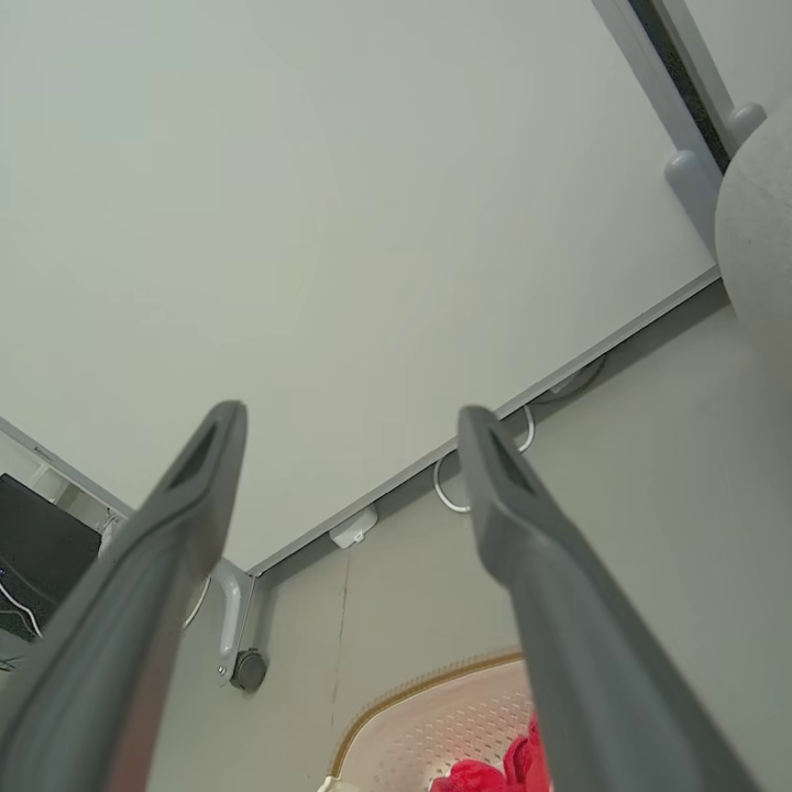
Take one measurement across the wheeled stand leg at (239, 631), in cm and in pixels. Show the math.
Real span ≈ 21.3 cm
Endpoints: (235, 567), (243, 690)
Span in pixels = √((243 - 235)² + (690 - 567)²) = 123 px
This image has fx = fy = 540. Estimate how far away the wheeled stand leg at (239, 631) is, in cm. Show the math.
Depth = focal length · real span / span in pixels = 540 · 21.3 / 123 = 93.5 cm
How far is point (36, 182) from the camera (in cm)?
65.4
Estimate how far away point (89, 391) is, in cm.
81.9
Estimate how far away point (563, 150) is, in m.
0.626
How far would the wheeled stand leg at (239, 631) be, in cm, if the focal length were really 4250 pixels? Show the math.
Depth = focal length · real span / span in pixels = 4250 · 21.3 / 123 = 736.0 cm
